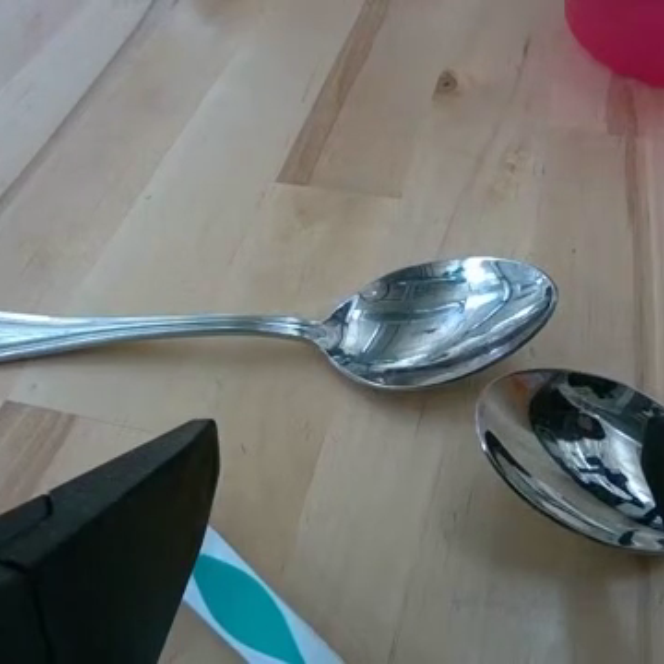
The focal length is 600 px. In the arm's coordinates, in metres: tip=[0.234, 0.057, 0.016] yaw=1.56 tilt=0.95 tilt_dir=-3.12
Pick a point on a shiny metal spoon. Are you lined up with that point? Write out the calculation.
Shiny metal spoon: at (443, 316)
Spot straight below the gripper: (428, 510)
Error right in the image ~ 0.006 m
Error up in the image ~ 0.044 m
Image right, in the arm's axes = (cos(yaw), sin(yaw)) = (cos(1.56), sin(1.56)) = (0.011, 1.000)
Image up, in the arm's axes = (-sin(yaw), cos(yaw)) = (-1.000, 0.011)
Move = error right * image right + error up * image up = 0.006 * (0.011, 1.000) + 0.044 * (-1.000, 0.011) = (-0.044, 0.006) m
New position = tip + move = (0.234, 0.057) + (-0.044, 0.006) = (0.190, 0.063) m
Distance to move = sqrt((-0.044)**2 + 0.006**2) = 0.044 m
Lined up (within 0.02 m)? 0.044 >= 0.02, so no
